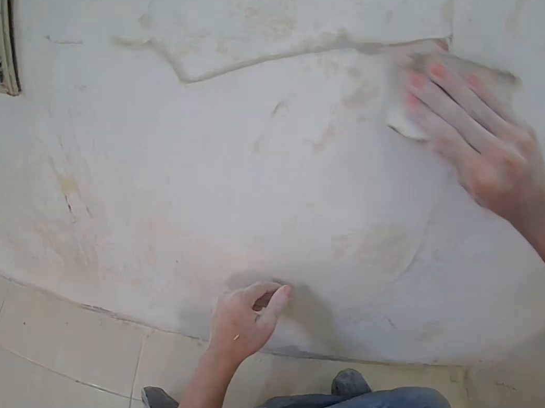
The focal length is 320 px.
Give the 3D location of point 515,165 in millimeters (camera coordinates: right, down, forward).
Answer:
(169, -33, 179)

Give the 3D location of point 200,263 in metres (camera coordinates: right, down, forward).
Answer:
(-0.098, 0.077, 0.421)

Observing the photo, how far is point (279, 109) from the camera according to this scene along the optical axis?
24.5 centimetres

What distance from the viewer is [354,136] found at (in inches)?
9.83

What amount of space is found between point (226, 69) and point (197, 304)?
0.413 metres

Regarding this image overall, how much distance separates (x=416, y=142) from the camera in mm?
236

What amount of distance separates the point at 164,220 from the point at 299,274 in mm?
186

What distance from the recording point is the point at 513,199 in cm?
19.0

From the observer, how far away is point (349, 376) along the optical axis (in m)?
0.539

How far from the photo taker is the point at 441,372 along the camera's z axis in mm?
661

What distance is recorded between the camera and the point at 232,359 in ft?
1.123

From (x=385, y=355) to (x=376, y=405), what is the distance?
0.178 meters

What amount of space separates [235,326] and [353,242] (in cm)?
16.8

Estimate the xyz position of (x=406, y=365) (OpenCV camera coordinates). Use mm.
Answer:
(316, 388, 650)

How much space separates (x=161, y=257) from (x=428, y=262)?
13.90 inches

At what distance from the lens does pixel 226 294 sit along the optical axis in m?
0.379

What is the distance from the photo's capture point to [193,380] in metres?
0.328

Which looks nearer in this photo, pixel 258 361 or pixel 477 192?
pixel 477 192

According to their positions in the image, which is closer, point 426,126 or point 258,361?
point 426,126

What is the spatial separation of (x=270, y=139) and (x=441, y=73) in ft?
0.478
